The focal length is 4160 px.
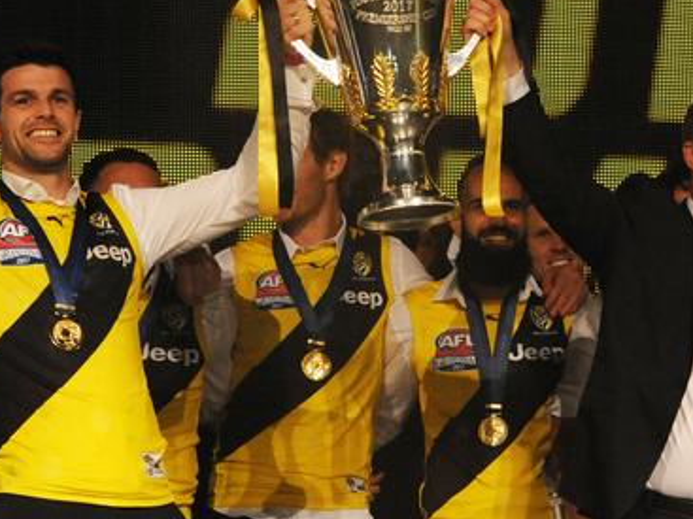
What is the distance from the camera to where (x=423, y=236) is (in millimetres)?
11694

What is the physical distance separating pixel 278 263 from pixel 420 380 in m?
0.46

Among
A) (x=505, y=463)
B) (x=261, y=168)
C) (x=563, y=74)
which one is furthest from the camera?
(x=563, y=74)

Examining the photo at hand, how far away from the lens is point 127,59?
1156 cm

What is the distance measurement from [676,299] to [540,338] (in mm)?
1410

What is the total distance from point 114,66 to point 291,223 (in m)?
1.26

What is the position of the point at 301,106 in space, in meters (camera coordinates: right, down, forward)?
(-0.09, -0.30, 8.23)

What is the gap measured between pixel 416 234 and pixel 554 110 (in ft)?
1.84

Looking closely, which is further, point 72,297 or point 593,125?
point 593,125

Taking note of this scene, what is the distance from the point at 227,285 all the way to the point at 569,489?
5.12ft

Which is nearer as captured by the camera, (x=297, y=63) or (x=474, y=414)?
(x=297, y=63)

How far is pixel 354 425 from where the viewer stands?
10.3 meters

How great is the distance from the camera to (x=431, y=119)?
304 inches

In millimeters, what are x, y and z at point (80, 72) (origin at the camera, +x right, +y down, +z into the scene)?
(-736, -517, 11506)

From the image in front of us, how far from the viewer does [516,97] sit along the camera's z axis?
8.28 m

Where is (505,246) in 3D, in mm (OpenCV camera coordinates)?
(394, -33, 10330)

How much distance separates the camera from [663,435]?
28.4 ft

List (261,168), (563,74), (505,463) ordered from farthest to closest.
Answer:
1. (563,74)
2. (505,463)
3. (261,168)

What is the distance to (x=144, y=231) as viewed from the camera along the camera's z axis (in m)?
8.61

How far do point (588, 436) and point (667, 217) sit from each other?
1.77 ft

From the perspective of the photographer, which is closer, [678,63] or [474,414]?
[474,414]

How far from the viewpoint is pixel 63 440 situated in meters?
8.06

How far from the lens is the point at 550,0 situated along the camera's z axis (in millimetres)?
11965
